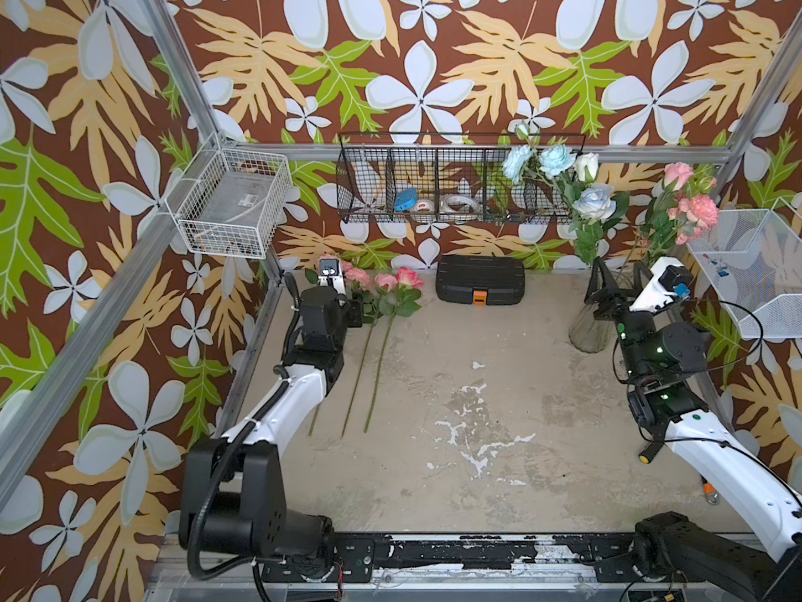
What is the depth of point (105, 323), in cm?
61.0
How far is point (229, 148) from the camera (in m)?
0.928
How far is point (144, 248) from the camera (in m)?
0.699
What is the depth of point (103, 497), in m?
0.637
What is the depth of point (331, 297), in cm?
65.8
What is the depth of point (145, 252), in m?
0.691
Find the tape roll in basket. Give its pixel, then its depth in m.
(458, 202), 0.998 m
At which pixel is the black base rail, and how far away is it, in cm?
(348, 559), 75.3 cm
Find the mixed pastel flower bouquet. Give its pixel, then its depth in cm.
(593, 205), 78.7 cm
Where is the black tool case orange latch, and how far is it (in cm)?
(479, 280), 115.0 cm
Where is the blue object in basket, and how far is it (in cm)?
(405, 200), 96.4 cm
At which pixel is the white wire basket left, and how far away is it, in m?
(230, 203), 0.865 m
